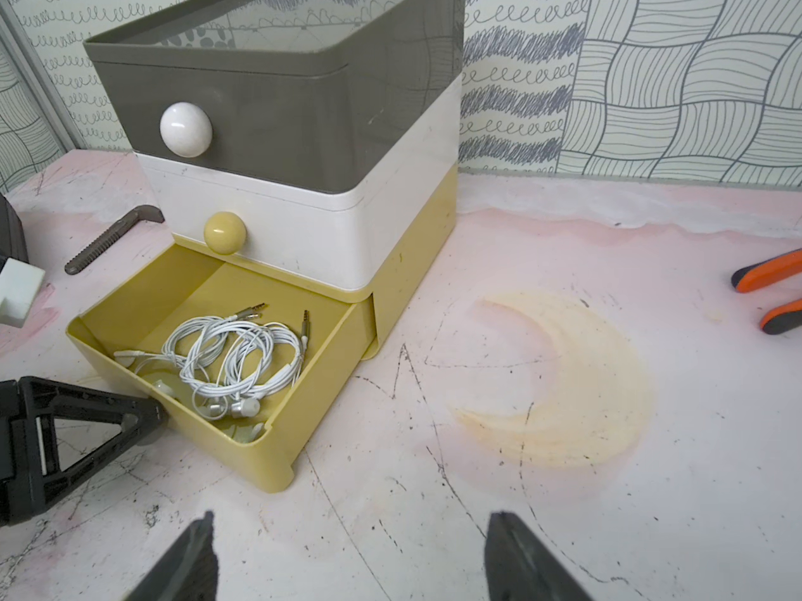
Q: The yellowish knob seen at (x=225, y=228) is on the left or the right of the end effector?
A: For the yellowish knob seen at (x=225, y=228), it's left.
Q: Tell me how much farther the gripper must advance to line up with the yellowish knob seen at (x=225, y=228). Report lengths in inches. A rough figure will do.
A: 9 inches.
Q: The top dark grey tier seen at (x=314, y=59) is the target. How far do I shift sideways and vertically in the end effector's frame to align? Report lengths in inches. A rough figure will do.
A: Shift 1 inch to the left and 4 inches up.
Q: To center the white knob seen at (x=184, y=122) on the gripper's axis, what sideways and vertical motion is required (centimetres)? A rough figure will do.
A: To line the gripper up with the white knob seen at (x=184, y=122) in its own frame, it should move 10 centimetres to the left and 6 centimetres up.
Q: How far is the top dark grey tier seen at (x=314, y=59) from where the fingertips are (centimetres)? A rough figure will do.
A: It measures 18 centimetres.
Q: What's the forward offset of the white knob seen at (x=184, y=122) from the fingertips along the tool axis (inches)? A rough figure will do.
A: 8 inches more.
